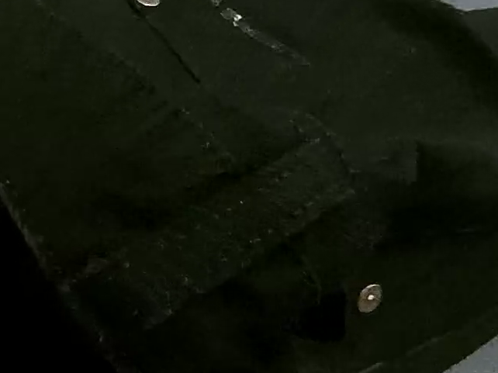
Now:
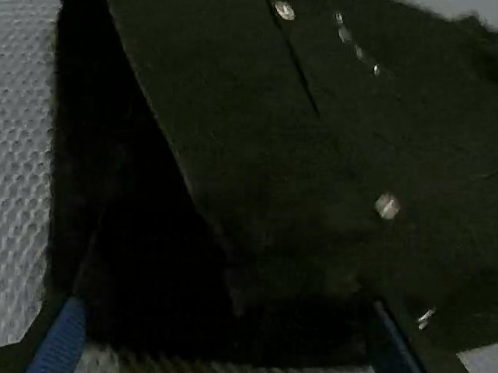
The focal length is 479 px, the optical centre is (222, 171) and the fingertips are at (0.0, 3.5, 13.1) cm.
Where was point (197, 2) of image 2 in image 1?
[23, 11]
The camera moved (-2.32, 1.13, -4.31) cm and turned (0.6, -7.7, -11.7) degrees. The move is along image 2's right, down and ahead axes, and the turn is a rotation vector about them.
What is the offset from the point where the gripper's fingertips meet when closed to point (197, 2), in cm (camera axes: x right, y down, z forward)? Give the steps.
Same point in image 1: (23, 11)
Lens distortion: too large to triangulate
Depth by eye: about 19.2 cm
Right of the camera: about -1.1 cm
Down from the camera: about -7.1 cm
Offset = (right, down, depth) - fingertips = (-1.1, -7.1, 19.2) - (0.0, 3.5, 13.1) = (-1.1, -10.6, 6.1) cm
Between the fingers? no
